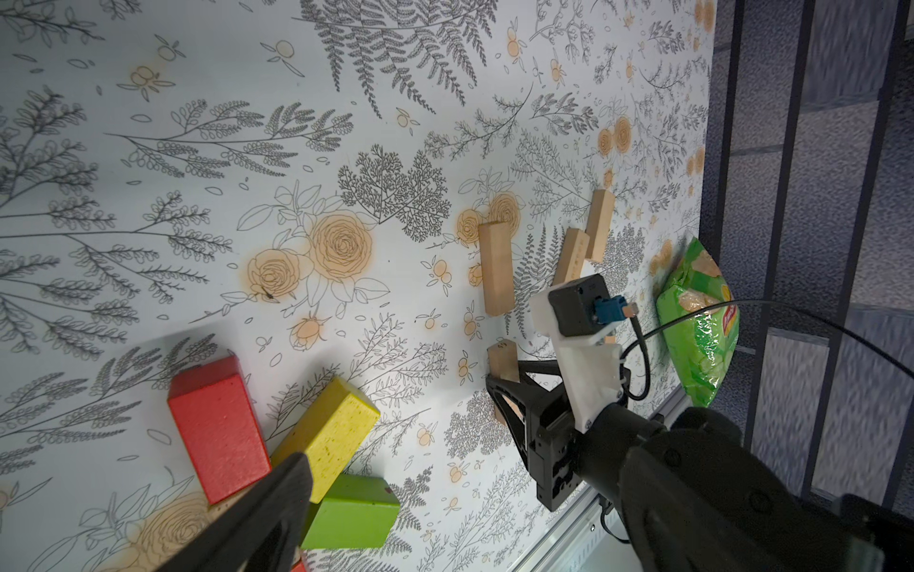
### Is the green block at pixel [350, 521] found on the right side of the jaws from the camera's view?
No

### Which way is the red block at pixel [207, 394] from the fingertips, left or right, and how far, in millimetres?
120 millimetres left

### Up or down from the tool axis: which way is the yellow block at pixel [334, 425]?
Down

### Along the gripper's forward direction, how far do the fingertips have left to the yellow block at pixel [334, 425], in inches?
~2.9 inches

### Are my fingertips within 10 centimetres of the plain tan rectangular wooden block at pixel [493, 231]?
No

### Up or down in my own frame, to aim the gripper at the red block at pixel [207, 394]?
Down

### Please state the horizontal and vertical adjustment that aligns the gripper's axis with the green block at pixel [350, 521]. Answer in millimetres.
71 millimetres left, then 132 millimetres down

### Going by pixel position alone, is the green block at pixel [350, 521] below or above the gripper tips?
Below

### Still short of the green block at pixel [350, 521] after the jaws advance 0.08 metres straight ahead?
No

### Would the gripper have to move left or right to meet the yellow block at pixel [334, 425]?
Left

